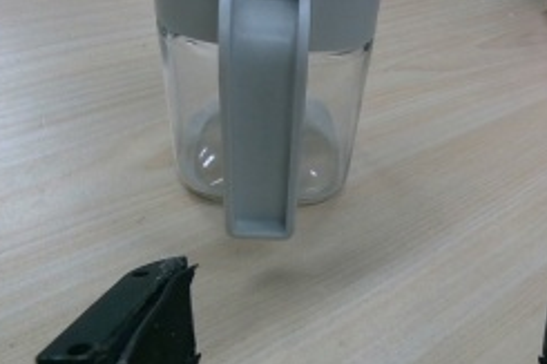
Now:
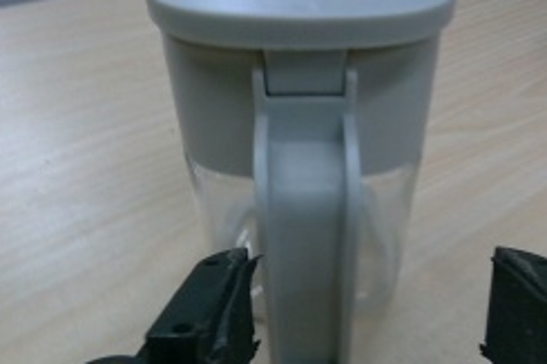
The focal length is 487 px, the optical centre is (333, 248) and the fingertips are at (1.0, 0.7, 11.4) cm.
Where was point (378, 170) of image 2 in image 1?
[329, 49]
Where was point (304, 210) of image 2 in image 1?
[260, 55]
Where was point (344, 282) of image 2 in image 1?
[293, 136]
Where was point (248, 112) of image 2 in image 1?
out of view
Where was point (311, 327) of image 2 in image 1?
[263, 183]
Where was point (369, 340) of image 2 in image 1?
[316, 226]
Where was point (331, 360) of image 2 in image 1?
[280, 218]
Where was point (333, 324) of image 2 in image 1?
[283, 181]
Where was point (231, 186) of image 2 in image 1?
[201, 57]
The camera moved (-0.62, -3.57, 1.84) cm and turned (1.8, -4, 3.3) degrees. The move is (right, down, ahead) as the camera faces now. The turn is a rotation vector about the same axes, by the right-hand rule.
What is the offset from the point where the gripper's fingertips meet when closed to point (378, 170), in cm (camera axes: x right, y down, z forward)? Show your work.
Same point in image 1: (329, 49)
Lens distortion: small
With the camera's turn undone = (329, 49) rotated by (-1.8, 4, -3.3) degrees = (352, 66)
Disparity in y = 66 - 170 = -104 px
Pixels from centre = 66 - 248 = -182 px
Depth = (focal length * move down - pixels from centre * move ahead) / disparity = (487 * (-3.57) - (-182) * 1.84) / (-104) = (-1738.59 - (-334.88)) / (-104) = -1403.71 / (-104) = 13.5 cm
Right of the camera = (x - centre x) * depth / focal length = (378 - 333) * 13.5 / 487 = 1.2 cm
Down from the camera = (y - centre y) * depth / focal length = (170 - 248) * 13.5 / 487 = -2.2 cm
Offset = (right, down, depth) - fingertips = (1.2, -2.2, 13.5) - (1.0, 0.7, 11.4) = (0.2, -2.9, 2.1) cm
Would the fingertips close on that exact spot? no
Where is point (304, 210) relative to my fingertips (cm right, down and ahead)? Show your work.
Same point in image 1: (260, 55)
Lens distortion: small
With the camera's turn undone = (260, 55) rotated by (-1.8, 4, -3.3) degrees = (285, 78)
Disparity in y = 78 - 210 = -132 px
Pixels from centre = 78 - 248 = -170 px
Depth = (focal length * move down - pixels from centre * move ahead) / disparity = (487 * (-3.57) - (-170) * 1.84) / (-132) = (-1738.59 - (-312.8)) / (-132) = -1425.79 / (-132) = 10.8 cm
Right of the camera = (x - centre x) * depth / focal length = (304 - 333) * 10.8 / 487 = -0.6 cm
Down from the camera = (y - centre y) * depth / focal length = (210 - 248) * 10.8 / 487 = -0.8 cm
Offset = (right, down, depth) - fingertips = (-0.6, -0.8, 10.8) - (1.0, 0.7, 11.4) = (-1.6, -1.5, -0.6) cm
Would the fingertips close on that exact spot? maybe
